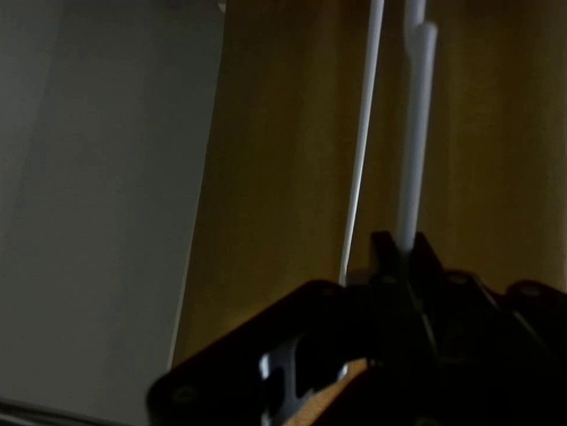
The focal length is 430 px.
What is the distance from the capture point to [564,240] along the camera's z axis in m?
0.869

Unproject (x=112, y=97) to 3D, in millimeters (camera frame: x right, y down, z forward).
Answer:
(-536, -365, 1414)

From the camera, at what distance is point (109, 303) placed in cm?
128.3

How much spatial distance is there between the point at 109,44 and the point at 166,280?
2.617 feet

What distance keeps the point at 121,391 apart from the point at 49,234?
525 mm

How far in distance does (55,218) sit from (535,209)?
1.334 m

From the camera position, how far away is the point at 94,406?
48.75 inches

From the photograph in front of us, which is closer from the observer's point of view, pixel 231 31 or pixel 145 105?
pixel 231 31

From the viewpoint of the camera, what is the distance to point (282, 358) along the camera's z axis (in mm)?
99

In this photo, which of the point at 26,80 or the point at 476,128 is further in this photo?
the point at 26,80

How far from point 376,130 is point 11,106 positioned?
3.694 feet

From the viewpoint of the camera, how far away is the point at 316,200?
991 mm

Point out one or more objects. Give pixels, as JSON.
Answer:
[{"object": "hanger", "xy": [417, 136]}]

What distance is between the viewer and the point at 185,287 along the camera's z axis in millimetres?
1054

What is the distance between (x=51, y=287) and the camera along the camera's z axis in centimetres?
134.4

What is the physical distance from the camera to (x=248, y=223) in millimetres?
1048

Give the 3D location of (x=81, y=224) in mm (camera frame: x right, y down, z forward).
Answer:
(-606, 35, 1358)
